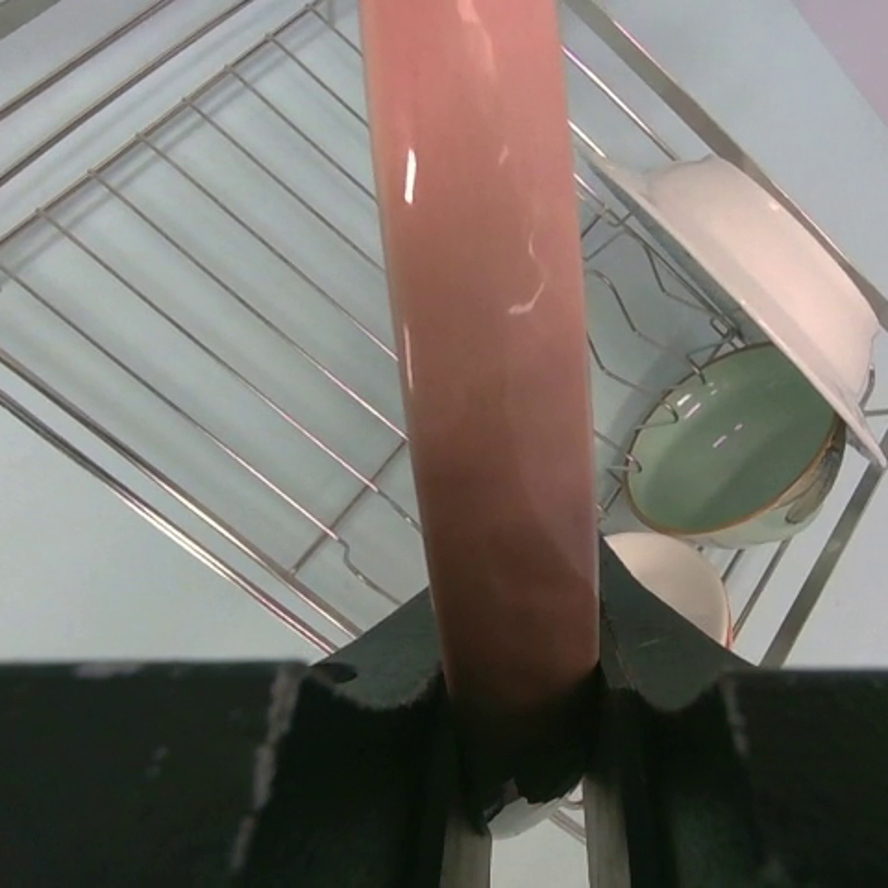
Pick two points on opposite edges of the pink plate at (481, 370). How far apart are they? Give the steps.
Real size ≈ 1.8 cm
Edges: (404, 404), (590, 386)
Apparent size = √((590 - 404)² + (404 - 386)²) = 187 px
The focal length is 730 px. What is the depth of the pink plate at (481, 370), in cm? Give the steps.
Depth = focal length · real size / apparent size = 730 · 1.8 / 187 = 7.0 cm
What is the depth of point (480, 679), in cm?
7.9
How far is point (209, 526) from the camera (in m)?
0.355
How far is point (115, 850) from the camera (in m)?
0.030
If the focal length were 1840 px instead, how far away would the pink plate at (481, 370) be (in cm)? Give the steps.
Depth = focal length · real size / apparent size = 1840 · 1.8 / 187 = 17.7 cm
